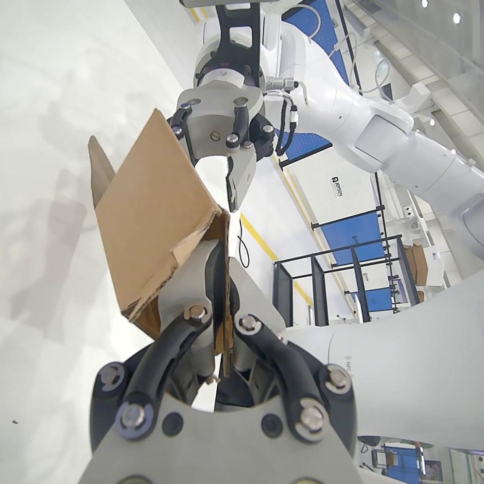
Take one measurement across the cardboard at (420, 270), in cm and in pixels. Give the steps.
Real span: about 29.0 cm
Opposite edges: (412, 245), (425, 285)
Span in pixels = sqrt((425 - 412)^2 + (285 - 245)^2) = 42 px
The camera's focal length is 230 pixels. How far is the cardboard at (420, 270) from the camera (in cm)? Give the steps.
Distance from the camera = focal length * real span / span in pixels = 230 * 29.0 / 42 = 158.8 cm
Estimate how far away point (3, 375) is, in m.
0.174
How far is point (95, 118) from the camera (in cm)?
29.9
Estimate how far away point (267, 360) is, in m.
0.074
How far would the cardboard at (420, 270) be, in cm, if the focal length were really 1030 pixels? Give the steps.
Distance from the camera = focal length * real span / span in pixels = 1030 * 29.0 / 42 = 711.2 cm
